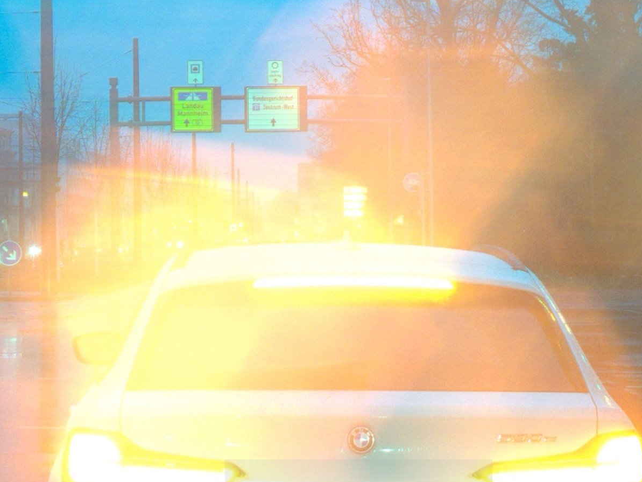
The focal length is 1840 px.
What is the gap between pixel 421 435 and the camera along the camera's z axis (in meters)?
4.84

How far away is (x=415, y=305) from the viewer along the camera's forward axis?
16.1 ft

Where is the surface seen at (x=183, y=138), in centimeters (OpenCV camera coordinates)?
(-515, -381, 6925)

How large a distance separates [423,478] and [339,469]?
0.22m

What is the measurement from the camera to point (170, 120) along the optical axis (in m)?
69.3

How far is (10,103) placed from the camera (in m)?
44.6

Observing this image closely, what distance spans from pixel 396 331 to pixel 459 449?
0.35m

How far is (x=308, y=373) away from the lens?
488 cm

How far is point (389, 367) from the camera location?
4890mm

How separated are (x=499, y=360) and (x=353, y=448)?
1.48 feet

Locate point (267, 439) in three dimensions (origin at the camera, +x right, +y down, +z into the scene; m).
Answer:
(-0.14, 0.52, 4.83)

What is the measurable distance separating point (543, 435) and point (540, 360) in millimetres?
198

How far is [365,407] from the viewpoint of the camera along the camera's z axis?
488 cm

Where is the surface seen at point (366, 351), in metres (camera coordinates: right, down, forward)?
(0.12, 0.29, 4.88)

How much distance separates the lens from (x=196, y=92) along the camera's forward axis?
69.2m

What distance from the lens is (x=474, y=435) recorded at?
4855 mm

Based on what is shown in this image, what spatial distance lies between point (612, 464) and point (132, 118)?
6507 centimetres

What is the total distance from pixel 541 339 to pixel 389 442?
49 cm
